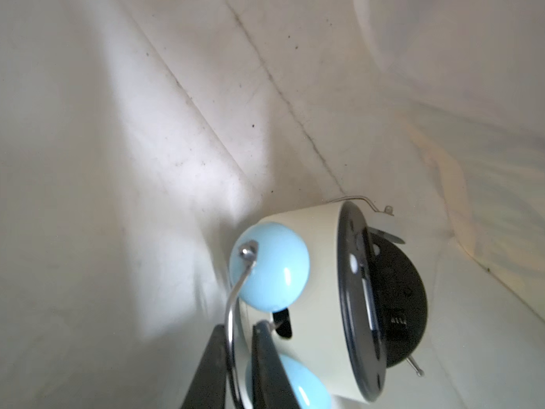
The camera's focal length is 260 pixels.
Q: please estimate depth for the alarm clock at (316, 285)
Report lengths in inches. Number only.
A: 4.6
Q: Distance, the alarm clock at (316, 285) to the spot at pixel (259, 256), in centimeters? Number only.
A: 2.8
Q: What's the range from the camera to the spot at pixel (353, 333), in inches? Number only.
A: 4.5
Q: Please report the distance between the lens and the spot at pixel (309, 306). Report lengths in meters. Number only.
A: 0.117
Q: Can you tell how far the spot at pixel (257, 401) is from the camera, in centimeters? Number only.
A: 7.0
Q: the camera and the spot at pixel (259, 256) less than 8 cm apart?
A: No
